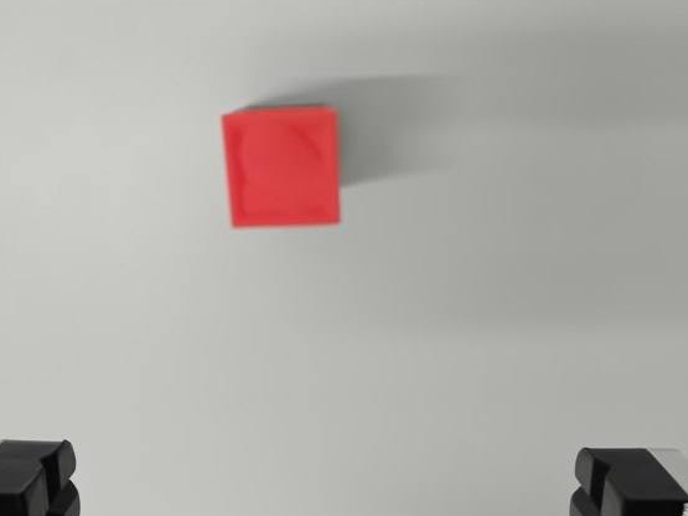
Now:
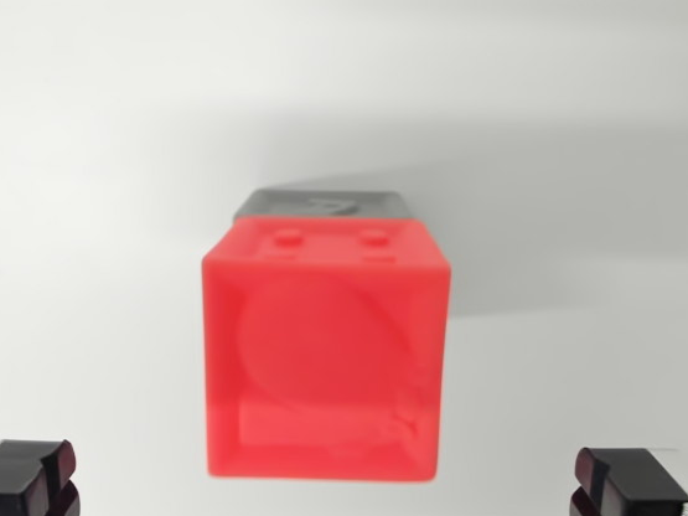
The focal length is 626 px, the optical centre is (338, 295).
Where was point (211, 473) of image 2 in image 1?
[232, 224]
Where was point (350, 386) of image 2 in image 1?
[295, 176]
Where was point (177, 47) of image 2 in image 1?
[194, 23]
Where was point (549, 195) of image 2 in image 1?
[420, 99]
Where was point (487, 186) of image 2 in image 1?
[383, 96]
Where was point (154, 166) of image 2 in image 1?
[184, 95]
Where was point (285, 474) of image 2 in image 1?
[268, 224]
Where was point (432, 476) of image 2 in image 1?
[337, 219]
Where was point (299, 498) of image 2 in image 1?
[285, 306]
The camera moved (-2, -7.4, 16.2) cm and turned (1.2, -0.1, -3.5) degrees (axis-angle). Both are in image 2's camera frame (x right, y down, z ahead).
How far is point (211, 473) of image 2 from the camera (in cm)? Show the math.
In image 1: (232, 224)
Lens distortion: small
Without the rotation = (232, 224) rotated by (-1.2, 0.1, 3.5) degrees = (237, 231)
Shift in y = 231 − 473 = -242 px
Pixels from centre = 231 − 295 = -64 px
Depth = (focal length × move down − pixels from centre × move ahead) ÷ shift = (626 × (-7.4) − (-64) × 16.2) ÷ (-242) = (-4632.4 − (-1036.8)) ÷ (-242) = -3595.6 ÷ (-242) = 14.9 cm
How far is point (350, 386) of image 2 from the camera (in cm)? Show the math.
In image 1: (295, 176)
Lens distortion: small
Without the rotation = (295, 176) rotated by (-1.2, 0.1, 3.5) degrees = (303, 187)
Shift in y = 187 − 386 = -199 px
Pixels from centre = 187 − 295 = -108 px
Depth = (focal length × move down − pixels from centre × move ahead) ÷ shift = (626 × (-7.4) − (-108) × 16.2) ÷ (-199) = (-4632.4 − (-1749.6)) ÷ (-199) = -2882.8 ÷ (-199) = 14.5 cm
